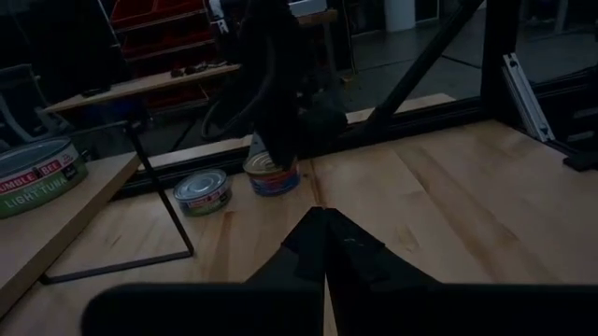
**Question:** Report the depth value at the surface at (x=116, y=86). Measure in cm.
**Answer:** 280.4 cm.

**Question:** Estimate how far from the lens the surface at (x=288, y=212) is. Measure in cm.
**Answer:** 41.6 cm.

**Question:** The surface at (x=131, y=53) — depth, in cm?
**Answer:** 321.0 cm.

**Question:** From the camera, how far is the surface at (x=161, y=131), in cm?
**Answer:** 337.2 cm.

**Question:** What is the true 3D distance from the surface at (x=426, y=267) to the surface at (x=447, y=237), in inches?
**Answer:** 1.9 in.

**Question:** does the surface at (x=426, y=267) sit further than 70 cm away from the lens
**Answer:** No.

